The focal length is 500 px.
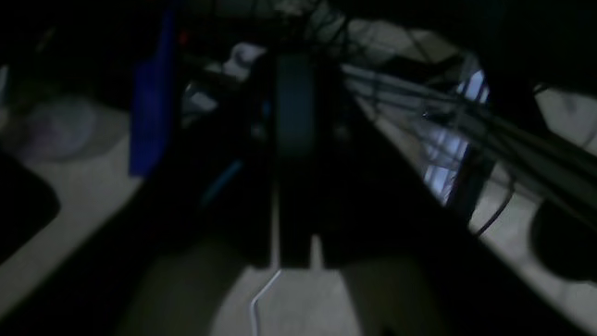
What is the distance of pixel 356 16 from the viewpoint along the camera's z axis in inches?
7.21

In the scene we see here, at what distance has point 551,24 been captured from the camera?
186 millimetres

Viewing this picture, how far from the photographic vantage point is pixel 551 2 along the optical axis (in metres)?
0.182

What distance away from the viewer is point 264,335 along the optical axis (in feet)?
3.686

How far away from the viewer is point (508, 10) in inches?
7.17

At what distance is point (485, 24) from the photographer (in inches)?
7.21
